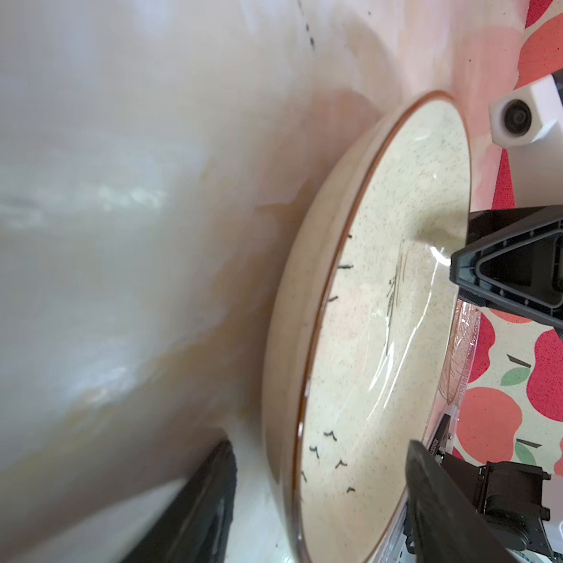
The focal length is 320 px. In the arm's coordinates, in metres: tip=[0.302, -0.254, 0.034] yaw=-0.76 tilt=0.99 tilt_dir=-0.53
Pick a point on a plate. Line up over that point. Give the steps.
Plate: pixel (366, 296)
Spot straight below the gripper: (257, 424)
Offset right in the image ≈ 0.069 m
Offset up in the image ≈ 0.024 m
Image right, in the arm's axes = (cos(yaw), sin(yaw)) = (cos(-0.76), sin(-0.76)) = (0.725, -0.689)
Image up, in the arm's axes = (-sin(yaw), cos(yaw)) = (0.689, 0.725)
Move = offset right × image right + offset up × image up = 0.069 × (0.725, -0.689) + 0.024 × (0.689, 0.725) = (0.067, -0.030) m
New position = tip + move = (0.302, -0.254) + (0.067, -0.030) = (0.369, -0.284) m
Length of the move = √(0.067² + (-0.030)²) = 0.073 m
Lined up before the move (within 0.02 m)? 0.073 ≥ 0.02, so no
